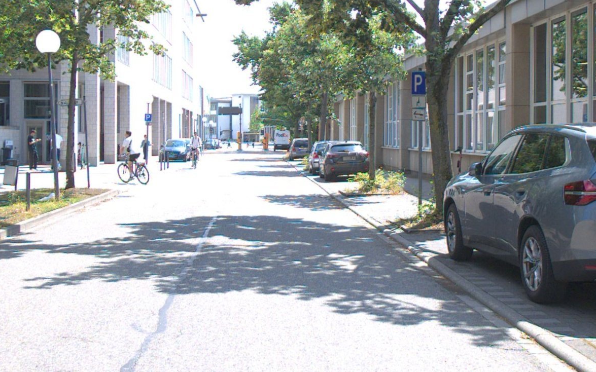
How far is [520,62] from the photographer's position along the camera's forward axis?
2008 centimetres

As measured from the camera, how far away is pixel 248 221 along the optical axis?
1578 centimetres

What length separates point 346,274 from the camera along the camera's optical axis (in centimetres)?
968

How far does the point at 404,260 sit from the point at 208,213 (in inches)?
289

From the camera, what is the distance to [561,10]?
699 inches

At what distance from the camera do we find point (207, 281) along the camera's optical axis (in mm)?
8972

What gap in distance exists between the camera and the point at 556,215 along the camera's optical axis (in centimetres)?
752

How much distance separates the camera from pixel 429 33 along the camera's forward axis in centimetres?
1446

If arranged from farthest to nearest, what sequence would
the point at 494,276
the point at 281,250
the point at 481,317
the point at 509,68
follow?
the point at 509,68, the point at 281,250, the point at 494,276, the point at 481,317

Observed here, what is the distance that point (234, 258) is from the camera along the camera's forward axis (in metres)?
10.9

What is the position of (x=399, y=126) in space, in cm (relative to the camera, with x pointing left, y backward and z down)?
(-444, -3571, -248)

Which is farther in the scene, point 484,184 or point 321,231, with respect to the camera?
point 321,231

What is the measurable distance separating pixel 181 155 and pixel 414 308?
4711 cm

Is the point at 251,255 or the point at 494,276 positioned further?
the point at 251,255

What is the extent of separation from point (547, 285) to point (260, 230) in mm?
7131

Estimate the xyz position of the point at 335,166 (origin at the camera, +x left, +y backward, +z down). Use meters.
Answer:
(-1.38, -30.80, -0.71)

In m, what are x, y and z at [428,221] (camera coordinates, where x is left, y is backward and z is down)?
(-2.27, -14.36, 0.59)

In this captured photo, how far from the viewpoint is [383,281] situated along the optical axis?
30.6 ft

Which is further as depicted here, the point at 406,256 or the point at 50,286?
the point at 406,256

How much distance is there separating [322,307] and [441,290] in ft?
5.21

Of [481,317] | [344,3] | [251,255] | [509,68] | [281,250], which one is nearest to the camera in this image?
[481,317]

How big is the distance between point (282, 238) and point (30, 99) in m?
38.4

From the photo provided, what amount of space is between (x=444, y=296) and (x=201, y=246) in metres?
4.43
